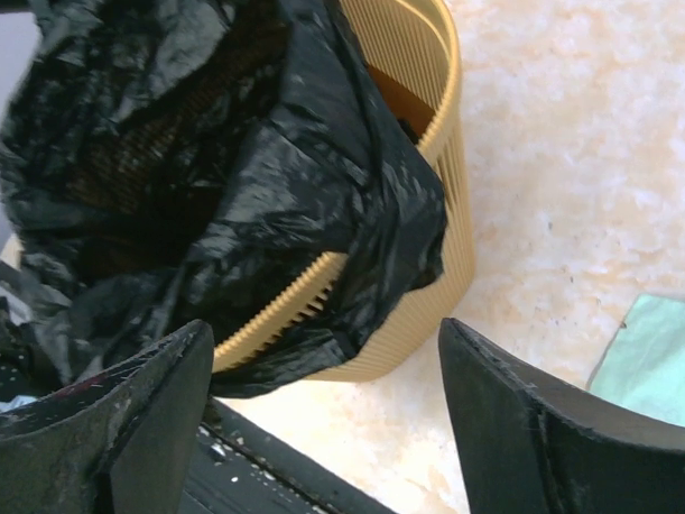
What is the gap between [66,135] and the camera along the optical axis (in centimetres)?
31.8

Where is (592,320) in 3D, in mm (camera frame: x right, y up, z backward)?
(222, -56, -431)

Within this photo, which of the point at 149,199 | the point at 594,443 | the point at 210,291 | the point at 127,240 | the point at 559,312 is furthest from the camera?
the point at 559,312

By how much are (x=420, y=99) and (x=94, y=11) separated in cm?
20.9

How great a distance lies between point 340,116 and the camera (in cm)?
19.2

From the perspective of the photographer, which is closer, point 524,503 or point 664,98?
point 524,503

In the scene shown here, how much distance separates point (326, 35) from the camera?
0.671ft

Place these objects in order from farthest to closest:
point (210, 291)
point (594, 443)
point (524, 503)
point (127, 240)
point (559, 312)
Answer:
point (559, 312) → point (127, 240) → point (210, 291) → point (524, 503) → point (594, 443)

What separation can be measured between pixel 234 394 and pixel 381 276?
92mm

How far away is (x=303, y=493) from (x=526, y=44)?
0.532 m

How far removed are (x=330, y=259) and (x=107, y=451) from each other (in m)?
0.128

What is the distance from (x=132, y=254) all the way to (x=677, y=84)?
20.24 inches

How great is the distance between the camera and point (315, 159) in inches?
7.47

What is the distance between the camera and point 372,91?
202 millimetres

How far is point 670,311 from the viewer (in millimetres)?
402

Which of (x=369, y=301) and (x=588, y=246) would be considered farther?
(x=588, y=246)

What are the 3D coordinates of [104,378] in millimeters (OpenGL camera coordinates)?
(-47, -24, -95)

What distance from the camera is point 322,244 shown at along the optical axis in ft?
0.640

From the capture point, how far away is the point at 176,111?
1.160 feet

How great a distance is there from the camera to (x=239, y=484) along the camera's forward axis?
49.1 cm

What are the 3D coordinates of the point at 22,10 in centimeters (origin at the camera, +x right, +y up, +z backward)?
(-21.0, 16.2, -31.4)

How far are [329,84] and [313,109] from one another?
0.013 metres

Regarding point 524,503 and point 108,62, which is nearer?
point 524,503
